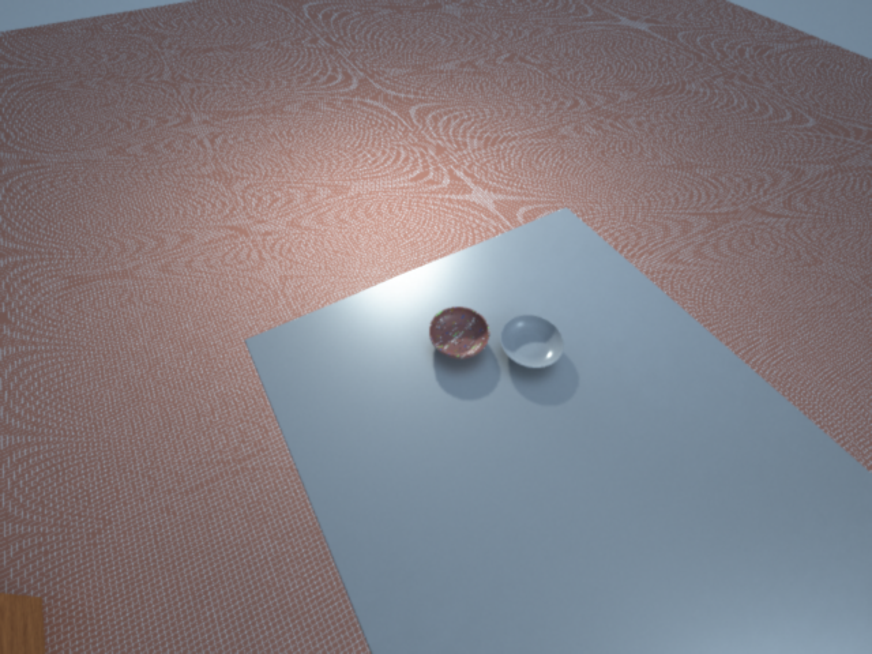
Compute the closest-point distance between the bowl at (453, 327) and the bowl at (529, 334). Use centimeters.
2.2 cm.

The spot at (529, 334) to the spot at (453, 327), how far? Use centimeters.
17.0 cm.

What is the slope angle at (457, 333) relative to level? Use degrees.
0°.

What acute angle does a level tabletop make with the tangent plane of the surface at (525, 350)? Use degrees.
1°.

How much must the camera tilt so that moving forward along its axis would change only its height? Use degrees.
36°.

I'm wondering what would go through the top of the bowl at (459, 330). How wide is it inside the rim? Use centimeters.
12.4 cm.

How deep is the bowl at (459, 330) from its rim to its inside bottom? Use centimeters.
3.0 cm.

